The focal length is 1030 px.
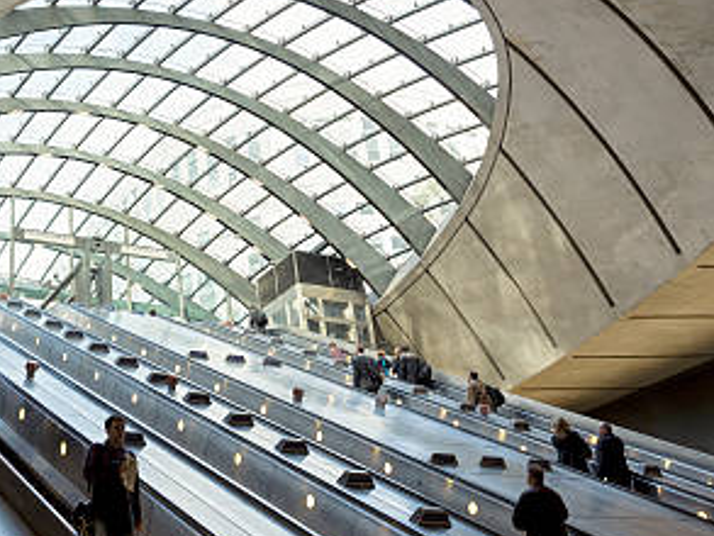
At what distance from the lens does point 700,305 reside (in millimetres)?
19170

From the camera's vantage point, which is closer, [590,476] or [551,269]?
[590,476]

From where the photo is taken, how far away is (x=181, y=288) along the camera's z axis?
1807 inches

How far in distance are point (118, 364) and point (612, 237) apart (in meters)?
8.91

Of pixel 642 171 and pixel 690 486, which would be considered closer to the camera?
pixel 690 486

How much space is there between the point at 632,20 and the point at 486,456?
22.8ft

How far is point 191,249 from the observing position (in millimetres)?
45557

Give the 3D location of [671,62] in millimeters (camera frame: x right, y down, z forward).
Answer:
(4590, -3044, 15503)

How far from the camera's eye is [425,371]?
70.2 feet

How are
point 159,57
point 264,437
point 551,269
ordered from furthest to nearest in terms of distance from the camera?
point 159,57
point 551,269
point 264,437

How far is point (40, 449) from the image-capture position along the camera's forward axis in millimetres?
10893

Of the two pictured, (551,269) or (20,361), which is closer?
(20,361)

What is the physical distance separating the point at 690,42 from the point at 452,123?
15.5m

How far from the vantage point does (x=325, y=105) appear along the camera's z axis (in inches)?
1323

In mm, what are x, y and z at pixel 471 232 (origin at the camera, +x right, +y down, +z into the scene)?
(2465, -794, 22854)

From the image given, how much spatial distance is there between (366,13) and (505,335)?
10400 mm

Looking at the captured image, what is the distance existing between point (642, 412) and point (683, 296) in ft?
21.3

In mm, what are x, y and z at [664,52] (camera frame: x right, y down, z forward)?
(4484, -3186, 15481)

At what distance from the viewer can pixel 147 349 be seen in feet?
68.8

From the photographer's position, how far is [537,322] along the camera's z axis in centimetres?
2192

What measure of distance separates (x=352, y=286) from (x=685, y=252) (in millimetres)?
18539

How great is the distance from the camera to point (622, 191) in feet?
58.9

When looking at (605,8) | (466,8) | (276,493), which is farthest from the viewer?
(466,8)
